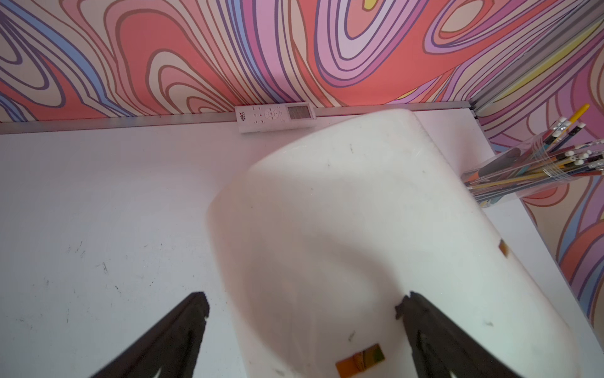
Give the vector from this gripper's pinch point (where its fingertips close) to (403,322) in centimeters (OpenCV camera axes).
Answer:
(4.6, 0.8, 0.2)

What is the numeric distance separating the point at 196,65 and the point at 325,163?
321 millimetres

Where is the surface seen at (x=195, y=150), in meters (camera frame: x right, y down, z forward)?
(-0.187, -0.058, 0.364)

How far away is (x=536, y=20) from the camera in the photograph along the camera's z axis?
16.31 inches

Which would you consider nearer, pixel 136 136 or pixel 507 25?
pixel 136 136

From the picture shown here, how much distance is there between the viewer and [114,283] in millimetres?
277

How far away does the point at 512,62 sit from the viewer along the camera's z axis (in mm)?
507

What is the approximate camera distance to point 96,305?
10.46 inches

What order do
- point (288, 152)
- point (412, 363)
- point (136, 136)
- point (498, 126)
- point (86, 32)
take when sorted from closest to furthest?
1. point (412, 363)
2. point (288, 152)
3. point (86, 32)
4. point (136, 136)
5. point (498, 126)

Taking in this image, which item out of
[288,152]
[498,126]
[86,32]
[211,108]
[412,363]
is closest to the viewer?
[412,363]

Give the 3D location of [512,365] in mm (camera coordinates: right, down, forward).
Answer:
(94, 75, 94)

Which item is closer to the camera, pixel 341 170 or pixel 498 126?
pixel 341 170

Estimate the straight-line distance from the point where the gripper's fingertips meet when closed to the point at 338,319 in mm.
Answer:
21

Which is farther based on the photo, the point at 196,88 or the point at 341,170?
the point at 196,88

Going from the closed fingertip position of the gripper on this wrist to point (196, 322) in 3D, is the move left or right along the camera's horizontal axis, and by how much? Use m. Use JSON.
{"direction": "left", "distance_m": 0.046}

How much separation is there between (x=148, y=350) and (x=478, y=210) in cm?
17.9

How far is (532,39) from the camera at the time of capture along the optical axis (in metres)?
0.46

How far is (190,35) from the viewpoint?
11.55 inches

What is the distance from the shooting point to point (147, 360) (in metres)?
0.06

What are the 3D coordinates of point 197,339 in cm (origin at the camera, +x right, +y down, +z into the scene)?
(-4.6, 6.2, 9.1)

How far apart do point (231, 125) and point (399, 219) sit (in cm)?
35.9

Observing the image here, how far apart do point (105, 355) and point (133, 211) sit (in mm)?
166

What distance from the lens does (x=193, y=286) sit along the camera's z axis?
0.29m

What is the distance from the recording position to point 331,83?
1.401ft

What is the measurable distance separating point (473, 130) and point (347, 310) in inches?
24.82

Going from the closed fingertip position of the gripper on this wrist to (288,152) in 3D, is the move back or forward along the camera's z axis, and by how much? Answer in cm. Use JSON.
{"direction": "forward", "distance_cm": 3.2}

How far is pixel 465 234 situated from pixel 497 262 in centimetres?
2.3
